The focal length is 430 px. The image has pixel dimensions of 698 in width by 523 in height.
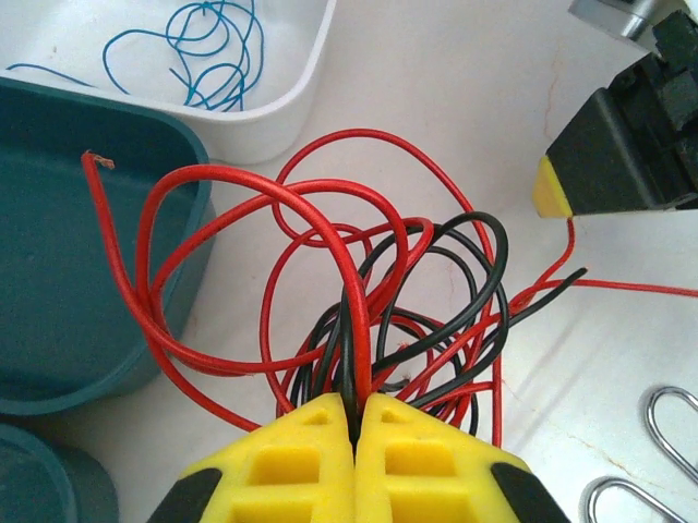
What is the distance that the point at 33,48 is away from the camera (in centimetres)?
32.4

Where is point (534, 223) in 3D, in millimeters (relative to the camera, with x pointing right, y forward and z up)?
(128, 296, 26)

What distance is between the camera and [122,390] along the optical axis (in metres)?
0.213

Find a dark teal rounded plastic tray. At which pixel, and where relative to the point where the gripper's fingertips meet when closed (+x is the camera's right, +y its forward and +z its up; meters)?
(65, 274), offset (-0.178, 0.170, 0.027)

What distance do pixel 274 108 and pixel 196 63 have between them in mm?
134

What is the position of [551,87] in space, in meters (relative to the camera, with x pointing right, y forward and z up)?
(0.163, 0.344, 0.140)

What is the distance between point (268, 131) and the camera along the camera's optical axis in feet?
0.858

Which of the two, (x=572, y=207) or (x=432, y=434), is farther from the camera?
(x=572, y=207)

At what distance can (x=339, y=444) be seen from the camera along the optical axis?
0.071 m

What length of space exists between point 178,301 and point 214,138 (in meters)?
0.102

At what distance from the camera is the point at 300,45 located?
1.109 ft

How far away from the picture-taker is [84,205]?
0.282 m

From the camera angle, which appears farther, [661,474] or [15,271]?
[15,271]

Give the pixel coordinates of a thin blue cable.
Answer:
(207,49)

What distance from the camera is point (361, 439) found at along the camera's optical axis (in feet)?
0.234

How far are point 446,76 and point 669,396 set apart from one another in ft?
0.888

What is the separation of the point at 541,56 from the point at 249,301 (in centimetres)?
31.1

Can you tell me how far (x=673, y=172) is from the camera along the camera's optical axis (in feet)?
0.570

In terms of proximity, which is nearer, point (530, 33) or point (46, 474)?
point (46, 474)
